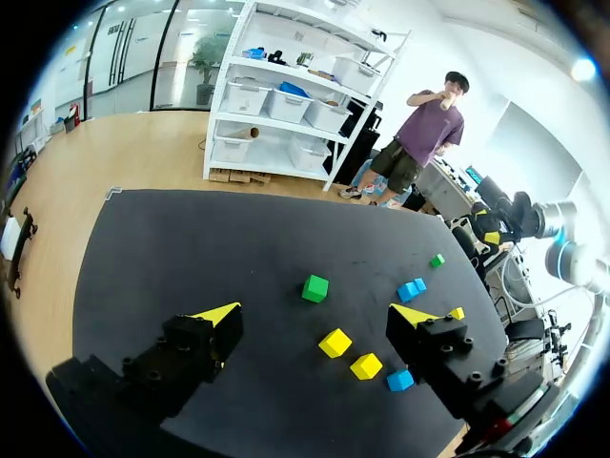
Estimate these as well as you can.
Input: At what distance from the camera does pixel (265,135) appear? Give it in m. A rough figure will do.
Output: about 1.7 m
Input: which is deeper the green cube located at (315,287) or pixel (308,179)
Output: pixel (308,179)
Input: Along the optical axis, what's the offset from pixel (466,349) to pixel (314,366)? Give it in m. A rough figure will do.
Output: about 0.2 m
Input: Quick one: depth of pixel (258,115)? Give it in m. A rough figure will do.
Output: about 1.2 m
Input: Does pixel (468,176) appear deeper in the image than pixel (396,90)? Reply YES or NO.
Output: YES
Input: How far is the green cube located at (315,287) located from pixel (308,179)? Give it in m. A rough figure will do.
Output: about 1.7 m
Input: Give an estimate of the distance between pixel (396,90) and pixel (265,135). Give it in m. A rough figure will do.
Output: about 1.5 m
